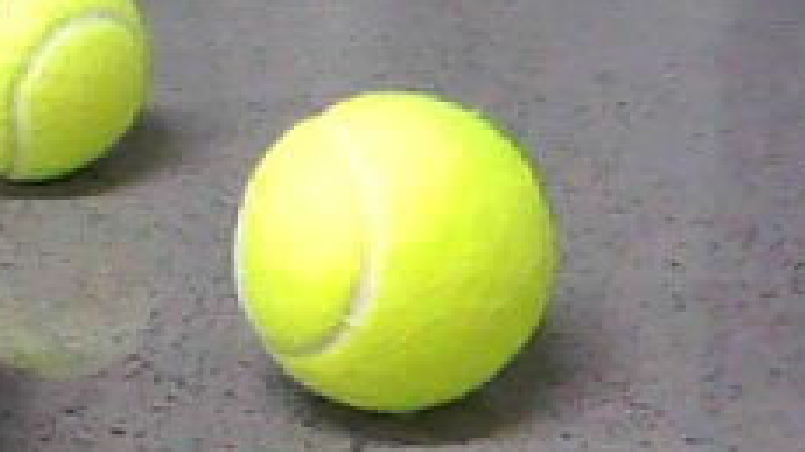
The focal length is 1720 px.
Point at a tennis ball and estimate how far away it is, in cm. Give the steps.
Pixel: (397, 229)
Opposite edges: (395, 92), (395, 411)
Size in pixels = 411 - 92 = 319 px
Physical size ≈ 6.5 cm
Depth = focal length × physical size / size in pixels = 1720 × 6.5 / 319 = 35.0 cm
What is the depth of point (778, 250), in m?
0.430
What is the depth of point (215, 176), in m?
0.491
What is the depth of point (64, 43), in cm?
46.0
